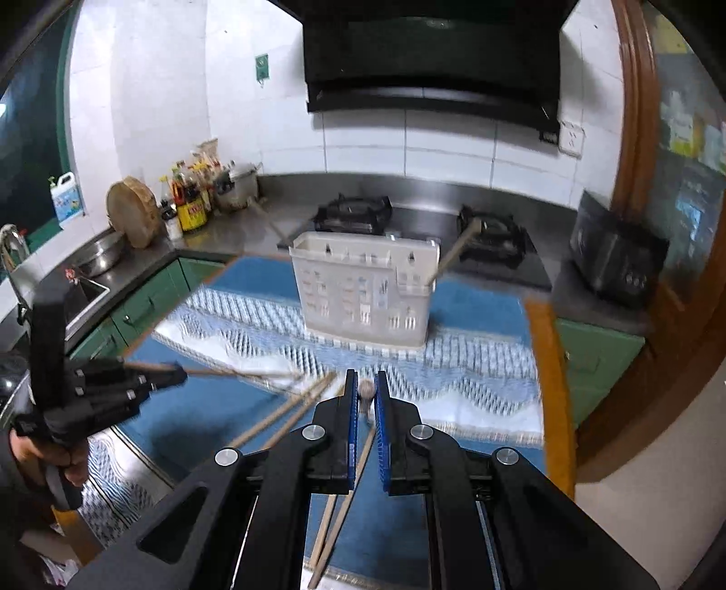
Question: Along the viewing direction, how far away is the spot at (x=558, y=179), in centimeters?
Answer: The depth is 75.9 cm.

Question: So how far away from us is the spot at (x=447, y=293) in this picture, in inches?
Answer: It's 20.8 in away.

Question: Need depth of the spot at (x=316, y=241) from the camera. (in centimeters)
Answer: Approximately 40.1 cm.

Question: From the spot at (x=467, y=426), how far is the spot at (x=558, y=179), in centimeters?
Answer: roughly 97.5 cm

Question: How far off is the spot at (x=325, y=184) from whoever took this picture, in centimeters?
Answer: Estimated at 107.0 cm.

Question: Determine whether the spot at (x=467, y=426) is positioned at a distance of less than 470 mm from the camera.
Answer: yep

